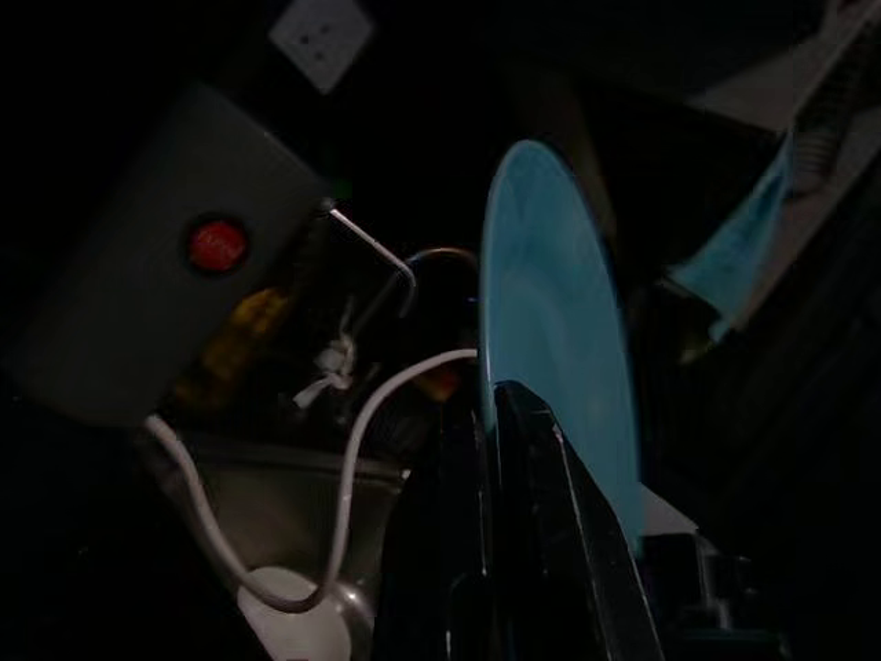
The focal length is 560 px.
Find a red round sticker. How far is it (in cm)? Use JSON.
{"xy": [218, 241], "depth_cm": 36.2}
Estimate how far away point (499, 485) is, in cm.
8.5
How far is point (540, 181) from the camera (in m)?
0.177
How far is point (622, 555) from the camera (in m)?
0.068
